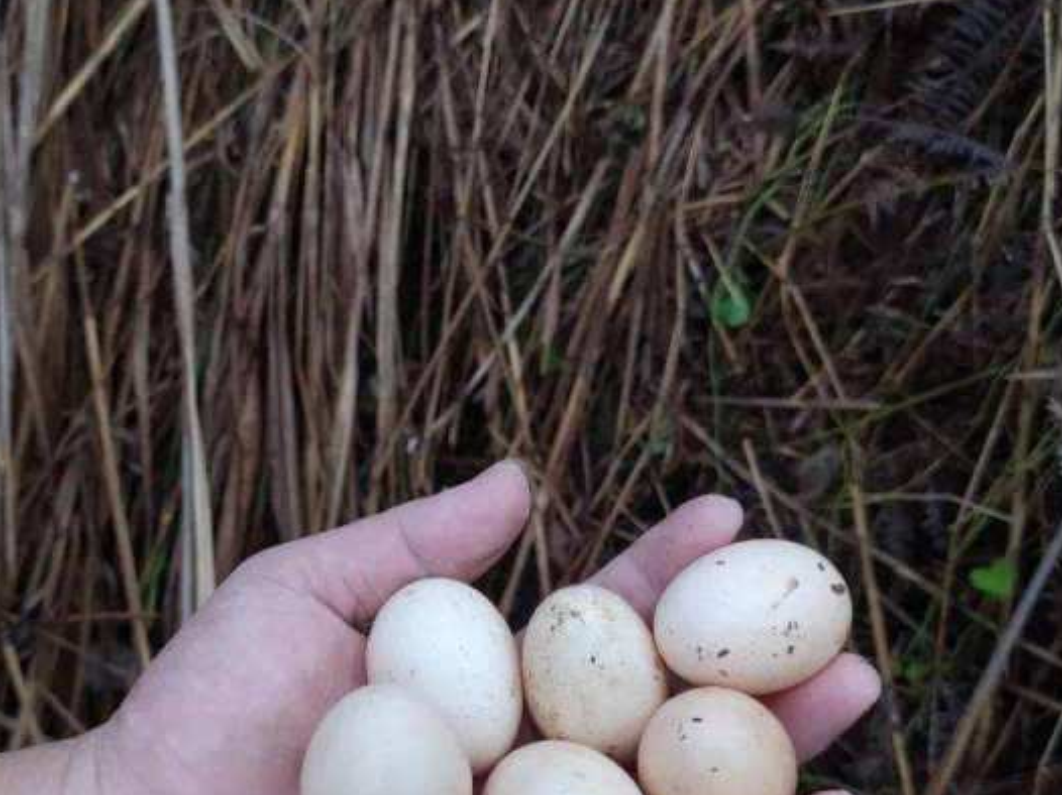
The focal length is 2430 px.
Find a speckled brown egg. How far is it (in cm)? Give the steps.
Position in the image: (754, 616)
Opposite edges: (655, 634), (848, 600)
Apparent span = √((848 - 655)² + (634 - 600)²) = 196 px
Physical span ≈ 4.3 cm
Distance = focal length · physical span / apparent span = 2430 · 4.3 / 196 = 53.3 cm
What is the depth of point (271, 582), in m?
0.544
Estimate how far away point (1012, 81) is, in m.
0.626
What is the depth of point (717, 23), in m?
0.638
